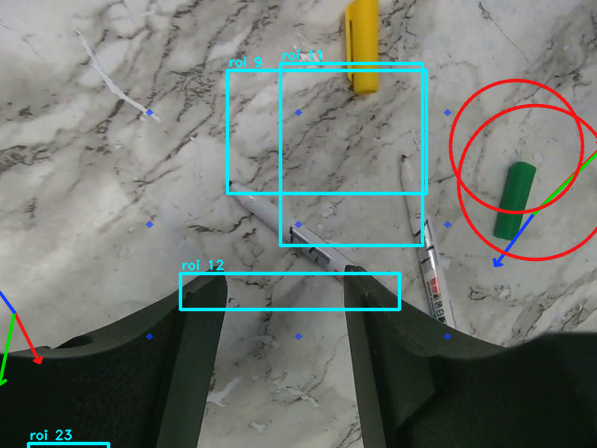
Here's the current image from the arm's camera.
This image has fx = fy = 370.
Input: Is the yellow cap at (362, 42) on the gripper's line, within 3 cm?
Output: Nope.
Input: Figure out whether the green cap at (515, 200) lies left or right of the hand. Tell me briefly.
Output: That's right.
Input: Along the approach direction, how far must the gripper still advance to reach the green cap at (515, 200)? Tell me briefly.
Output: Around 5.3 cm forward.
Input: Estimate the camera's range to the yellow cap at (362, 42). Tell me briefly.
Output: About 16.1 cm.
